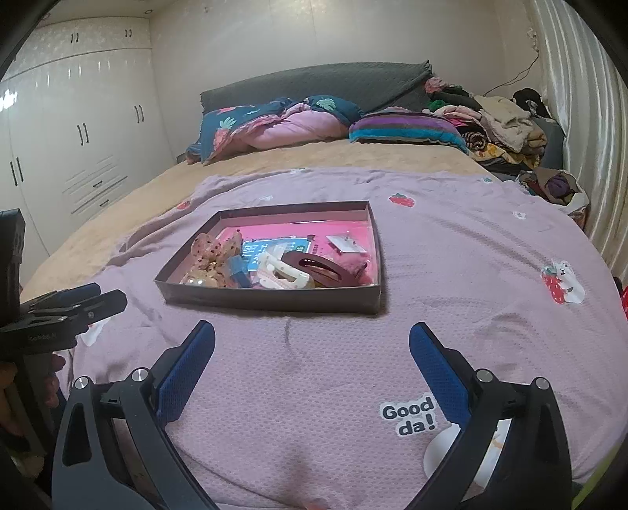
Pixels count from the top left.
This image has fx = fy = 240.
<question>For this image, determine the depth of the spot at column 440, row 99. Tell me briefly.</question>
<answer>Looking through the camera, the spot at column 440, row 99 is about 1318 millimeters away.</answer>
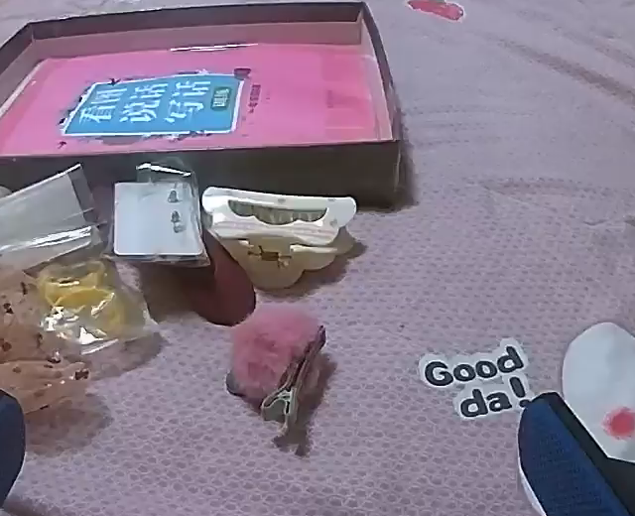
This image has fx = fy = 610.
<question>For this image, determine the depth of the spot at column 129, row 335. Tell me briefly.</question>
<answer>Looking through the camera, the spot at column 129, row 335 is about 256 millimeters away.</answer>
